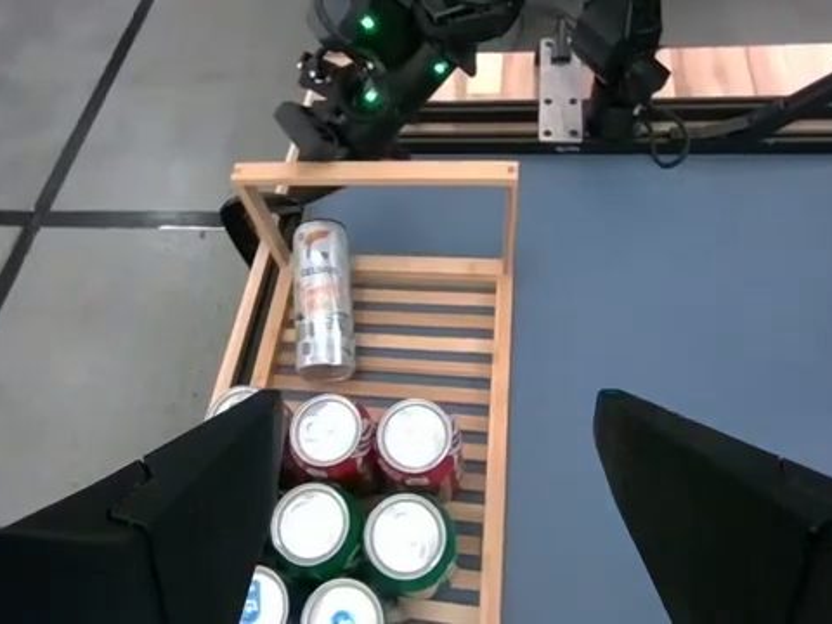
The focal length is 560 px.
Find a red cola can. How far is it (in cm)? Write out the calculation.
Location: (420, 430)
Endpoints: (376, 435), (461, 456)
Span in the image = √((461 - 376)² + (456 - 435)²) = 88 px
Actual span ≈ 6.5 cm
Depth = focal length · actual span / span in the image = 560 · 6.5 / 88 = 41.4 cm
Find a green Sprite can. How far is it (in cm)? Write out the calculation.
Location: (319, 517)
Endpoints: (310, 578), (322, 484)
Span in the image = √((322 - 310)² + (578 - 484)²) = 95 px
Actual span ≈ 6.1 cm
Depth = focal length · actual span / span in the image = 560 · 6.1 / 95 = 36.0 cm
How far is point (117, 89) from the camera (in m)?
2.16
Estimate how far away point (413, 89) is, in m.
0.48
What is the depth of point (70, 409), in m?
1.51
